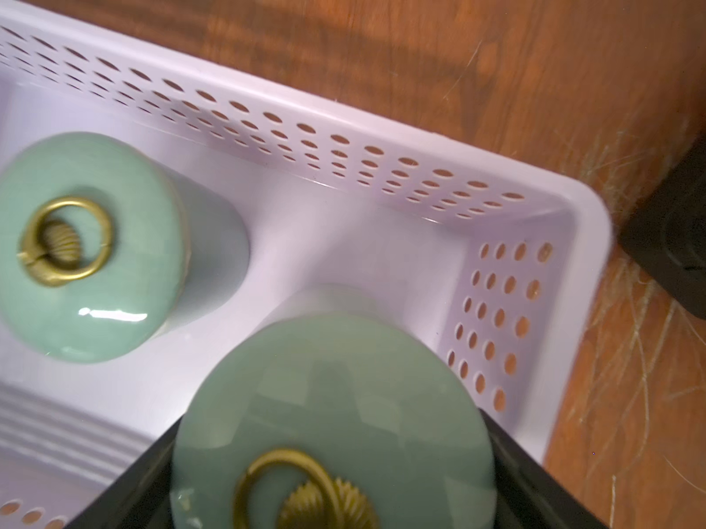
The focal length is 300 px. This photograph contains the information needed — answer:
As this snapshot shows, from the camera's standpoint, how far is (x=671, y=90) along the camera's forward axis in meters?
0.190

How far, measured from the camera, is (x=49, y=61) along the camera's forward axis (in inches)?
5.30

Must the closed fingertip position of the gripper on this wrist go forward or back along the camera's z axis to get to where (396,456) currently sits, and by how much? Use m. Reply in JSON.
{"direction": "back", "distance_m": 0.031}

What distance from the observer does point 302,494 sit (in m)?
0.061

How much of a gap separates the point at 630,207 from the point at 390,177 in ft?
0.520

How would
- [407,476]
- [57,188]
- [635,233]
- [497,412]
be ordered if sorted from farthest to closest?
[635,233] → [497,412] → [57,188] → [407,476]

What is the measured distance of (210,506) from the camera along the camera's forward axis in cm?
6.2

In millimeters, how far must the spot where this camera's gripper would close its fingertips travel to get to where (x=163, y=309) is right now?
71

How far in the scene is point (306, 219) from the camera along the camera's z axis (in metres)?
0.184

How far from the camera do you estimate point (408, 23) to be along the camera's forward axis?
18.3 cm

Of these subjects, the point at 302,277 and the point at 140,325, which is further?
the point at 302,277

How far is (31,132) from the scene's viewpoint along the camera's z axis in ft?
0.570

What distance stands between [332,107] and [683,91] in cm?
22.6

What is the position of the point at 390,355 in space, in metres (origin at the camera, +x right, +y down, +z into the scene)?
(0.008, 0.020, 0.070)

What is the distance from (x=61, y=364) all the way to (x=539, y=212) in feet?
0.931

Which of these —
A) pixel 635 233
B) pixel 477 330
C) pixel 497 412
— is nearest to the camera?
pixel 497 412

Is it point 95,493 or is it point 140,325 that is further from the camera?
point 95,493

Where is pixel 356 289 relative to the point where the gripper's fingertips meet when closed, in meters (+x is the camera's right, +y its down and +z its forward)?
(0.007, -0.035, 0.083)

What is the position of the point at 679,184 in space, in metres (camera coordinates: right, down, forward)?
(0.175, -0.041, 0.170)

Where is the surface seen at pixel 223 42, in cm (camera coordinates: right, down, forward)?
(-8.1, -12.9, 17.9)

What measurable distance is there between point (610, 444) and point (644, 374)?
1.81 inches

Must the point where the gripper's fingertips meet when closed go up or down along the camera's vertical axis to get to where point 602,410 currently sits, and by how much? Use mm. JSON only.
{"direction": "down", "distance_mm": 36}

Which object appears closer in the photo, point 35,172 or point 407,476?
point 407,476

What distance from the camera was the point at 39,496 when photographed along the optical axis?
175 mm

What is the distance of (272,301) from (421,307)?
0.093 m

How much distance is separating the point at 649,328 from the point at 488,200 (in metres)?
0.150

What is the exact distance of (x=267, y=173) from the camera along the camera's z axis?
0.601ft
